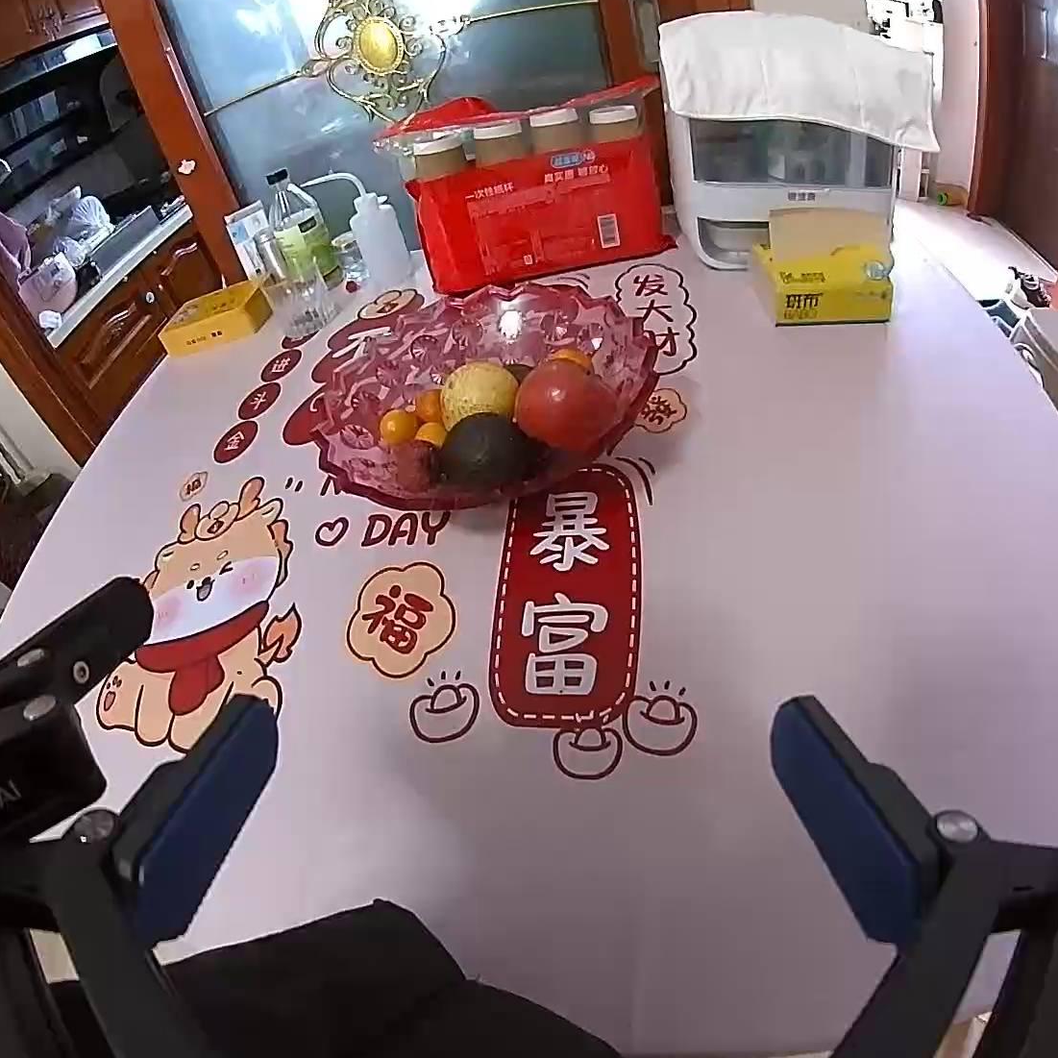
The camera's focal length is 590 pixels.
Query: In cm, what is the displacement from the camera's optical center to the dark avocado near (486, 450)? Use the axes x right, y forward, z up.
Result: -2.4, 37.9, 5.1
